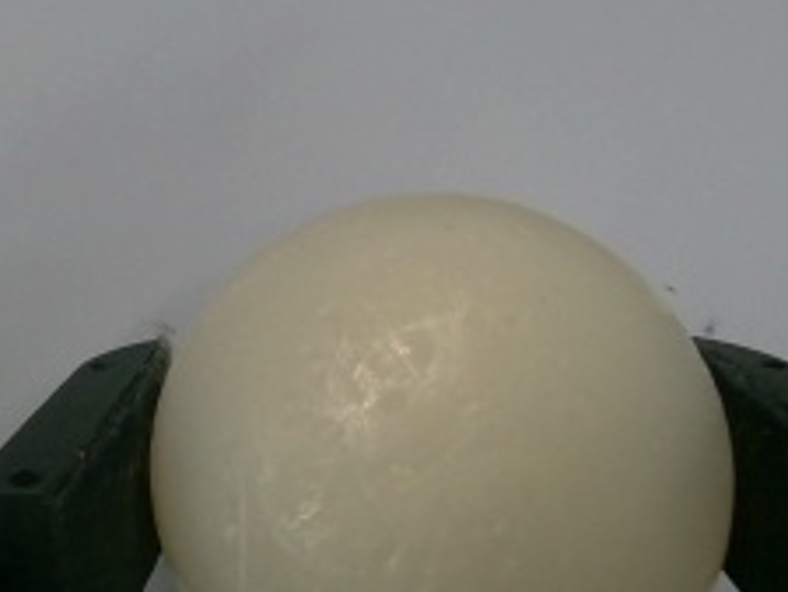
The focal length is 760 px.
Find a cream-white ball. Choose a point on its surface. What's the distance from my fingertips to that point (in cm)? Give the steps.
Where the fingertips would meet: at (411, 397), depth ≈ 11.4 cm
Cream-white ball: at (443, 471), depth ≈ 6.8 cm
Forward = object depth - fingertip depth = 6.8 - 11.4 = -4.6 cm
Right of the fingertips ≈ -0.1 cm
Down from the fingertips ≈ 0.4 cm
Distance = sqrt(forward^2 + right^2 + down^2) = sqrt((-4.6)^2 + (-0.1)^2 + 0.4^2) = 4.6 cm
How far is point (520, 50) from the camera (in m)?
0.152
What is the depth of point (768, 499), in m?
0.079
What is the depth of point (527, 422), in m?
0.070
